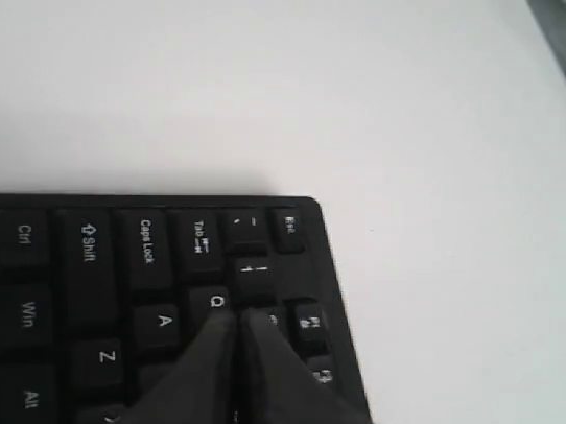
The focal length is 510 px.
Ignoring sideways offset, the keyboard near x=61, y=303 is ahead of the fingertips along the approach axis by 38 mm.
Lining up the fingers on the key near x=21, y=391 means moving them 59 mm to the left and 18 mm down.
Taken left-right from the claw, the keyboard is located 52 mm to the left.
